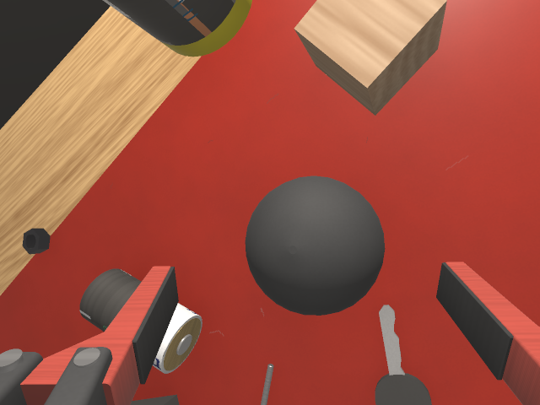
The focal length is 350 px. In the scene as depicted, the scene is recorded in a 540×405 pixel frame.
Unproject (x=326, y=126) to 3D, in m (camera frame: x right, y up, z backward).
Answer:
(0.029, 0.039, -0.182)

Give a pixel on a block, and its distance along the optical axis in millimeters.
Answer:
(371,43), 137 millimeters

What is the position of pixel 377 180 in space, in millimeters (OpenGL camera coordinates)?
(53, 11, -172)

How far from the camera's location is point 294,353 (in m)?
0.183

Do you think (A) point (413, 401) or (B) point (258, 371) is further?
(B) point (258, 371)

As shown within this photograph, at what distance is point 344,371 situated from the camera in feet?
0.569

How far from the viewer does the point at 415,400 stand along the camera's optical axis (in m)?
0.159

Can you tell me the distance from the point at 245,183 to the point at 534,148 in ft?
0.448

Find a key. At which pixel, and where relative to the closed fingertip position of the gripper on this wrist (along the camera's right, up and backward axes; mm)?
(396,380), offset (48, -58, -56)

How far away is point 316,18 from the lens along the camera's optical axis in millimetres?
145

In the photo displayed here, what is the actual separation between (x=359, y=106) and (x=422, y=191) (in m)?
0.052

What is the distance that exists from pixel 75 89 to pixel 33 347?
18.8 centimetres

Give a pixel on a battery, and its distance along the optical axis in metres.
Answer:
(114, 298), 0.190 metres

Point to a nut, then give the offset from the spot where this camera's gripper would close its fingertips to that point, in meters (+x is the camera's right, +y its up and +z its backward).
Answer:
(36, 240), offset (-0.174, -0.003, -0.139)

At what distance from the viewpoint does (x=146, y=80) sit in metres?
0.229

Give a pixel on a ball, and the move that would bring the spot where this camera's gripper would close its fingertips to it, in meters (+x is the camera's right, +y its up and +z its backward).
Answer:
(315,245), offset (0.005, 0.009, -0.017)

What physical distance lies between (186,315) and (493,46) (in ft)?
0.643

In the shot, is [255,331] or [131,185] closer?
[255,331]

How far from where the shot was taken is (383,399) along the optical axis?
0.164m

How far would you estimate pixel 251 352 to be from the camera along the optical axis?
19.2 centimetres

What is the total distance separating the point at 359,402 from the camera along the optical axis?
17.0 centimetres

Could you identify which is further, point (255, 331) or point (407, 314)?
point (255, 331)
